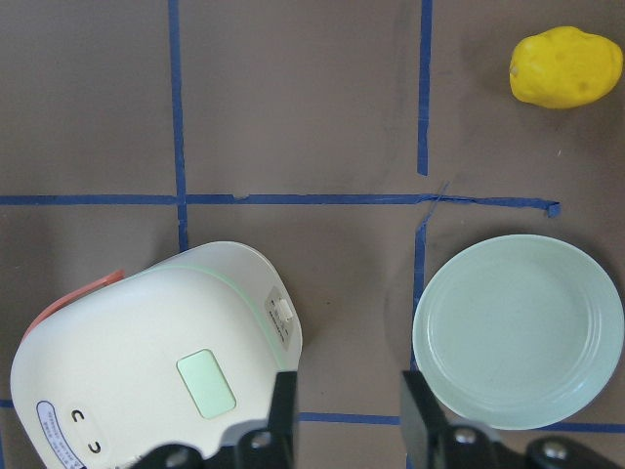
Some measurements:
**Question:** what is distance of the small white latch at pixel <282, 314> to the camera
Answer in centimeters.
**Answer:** 38.5 centimeters

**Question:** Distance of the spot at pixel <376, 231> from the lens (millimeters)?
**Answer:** 451 millimeters

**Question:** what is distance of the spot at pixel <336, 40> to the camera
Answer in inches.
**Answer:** 16.7 inches

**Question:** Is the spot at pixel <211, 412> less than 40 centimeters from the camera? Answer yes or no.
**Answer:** yes

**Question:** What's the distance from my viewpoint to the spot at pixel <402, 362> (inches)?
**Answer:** 18.5 inches

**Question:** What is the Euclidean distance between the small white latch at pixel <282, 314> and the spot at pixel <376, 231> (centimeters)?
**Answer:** 13.1 centimeters

